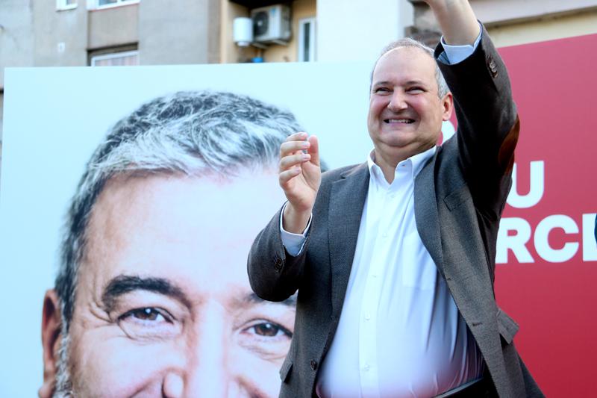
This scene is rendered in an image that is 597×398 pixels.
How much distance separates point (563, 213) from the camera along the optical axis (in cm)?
294

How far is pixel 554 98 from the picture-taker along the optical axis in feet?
9.83

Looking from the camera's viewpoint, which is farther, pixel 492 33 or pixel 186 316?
pixel 492 33

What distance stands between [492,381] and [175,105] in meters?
2.20

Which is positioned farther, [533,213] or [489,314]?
[533,213]

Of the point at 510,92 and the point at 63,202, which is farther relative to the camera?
the point at 63,202

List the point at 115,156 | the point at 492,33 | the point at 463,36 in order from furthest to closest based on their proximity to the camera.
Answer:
the point at 492,33 > the point at 115,156 > the point at 463,36

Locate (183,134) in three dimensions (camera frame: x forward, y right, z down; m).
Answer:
(3.53, -0.51, -0.28)

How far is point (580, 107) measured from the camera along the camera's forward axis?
2934mm

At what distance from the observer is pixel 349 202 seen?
6.52 ft

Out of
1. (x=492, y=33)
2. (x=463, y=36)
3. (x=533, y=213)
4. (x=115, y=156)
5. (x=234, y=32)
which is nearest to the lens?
(x=463, y=36)

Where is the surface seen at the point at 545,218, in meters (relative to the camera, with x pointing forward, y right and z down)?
(2.97, 0.92, 0.07)

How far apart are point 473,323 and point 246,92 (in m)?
2.02

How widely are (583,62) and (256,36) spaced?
6.95 metres

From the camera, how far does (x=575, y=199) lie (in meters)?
2.92

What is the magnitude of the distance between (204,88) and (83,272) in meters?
0.97

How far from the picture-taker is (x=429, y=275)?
5.97ft

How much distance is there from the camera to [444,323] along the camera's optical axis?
1.81m

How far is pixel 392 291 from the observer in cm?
183

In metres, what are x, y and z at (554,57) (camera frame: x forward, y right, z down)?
(3.00, 0.96, -0.53)

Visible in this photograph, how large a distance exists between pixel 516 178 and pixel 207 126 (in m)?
1.34

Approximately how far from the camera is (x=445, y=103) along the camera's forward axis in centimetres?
204

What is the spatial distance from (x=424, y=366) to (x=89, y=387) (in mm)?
2083
